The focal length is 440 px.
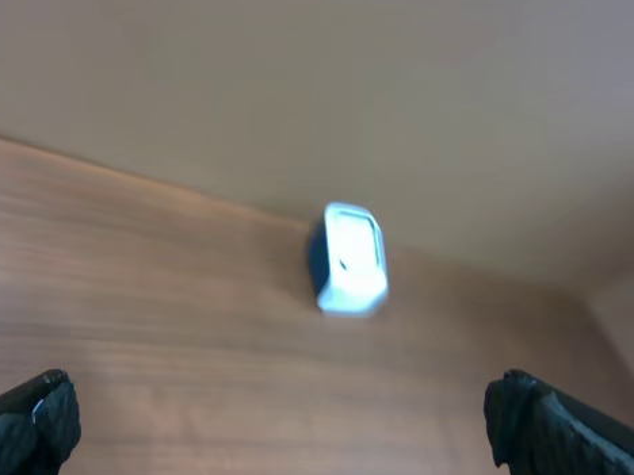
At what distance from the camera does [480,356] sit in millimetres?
699

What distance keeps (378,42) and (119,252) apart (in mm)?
370

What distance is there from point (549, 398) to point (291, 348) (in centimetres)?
46.1

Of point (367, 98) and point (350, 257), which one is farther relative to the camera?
point (350, 257)

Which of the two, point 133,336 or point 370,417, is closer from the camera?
point 133,336

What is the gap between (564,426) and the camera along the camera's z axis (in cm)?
7.6

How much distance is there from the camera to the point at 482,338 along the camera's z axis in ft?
2.41

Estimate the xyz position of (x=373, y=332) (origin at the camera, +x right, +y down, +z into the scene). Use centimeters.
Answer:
(7.6, 13.0, 61.1)

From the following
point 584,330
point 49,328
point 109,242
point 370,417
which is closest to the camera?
point 49,328

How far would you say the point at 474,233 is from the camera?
786 mm

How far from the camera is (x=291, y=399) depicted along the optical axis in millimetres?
482

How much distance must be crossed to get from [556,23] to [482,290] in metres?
0.47

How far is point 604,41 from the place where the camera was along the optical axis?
52.0 cm

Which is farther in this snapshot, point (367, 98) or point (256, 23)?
point (367, 98)

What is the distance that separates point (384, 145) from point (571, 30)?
9.46 inches

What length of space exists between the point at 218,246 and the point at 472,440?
41.4 centimetres

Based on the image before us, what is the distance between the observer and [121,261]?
0.48 meters

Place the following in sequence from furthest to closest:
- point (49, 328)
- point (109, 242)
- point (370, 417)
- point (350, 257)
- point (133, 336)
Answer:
point (350, 257) > point (370, 417) > point (109, 242) > point (133, 336) > point (49, 328)

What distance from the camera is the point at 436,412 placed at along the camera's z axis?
0.58 metres

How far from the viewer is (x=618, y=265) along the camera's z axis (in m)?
0.93

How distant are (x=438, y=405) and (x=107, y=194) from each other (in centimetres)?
50.4

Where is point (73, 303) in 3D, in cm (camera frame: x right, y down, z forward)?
(-24.2, 6.6, 42.1)

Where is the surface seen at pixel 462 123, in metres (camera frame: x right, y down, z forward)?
(0.191, -0.150, 0.591)
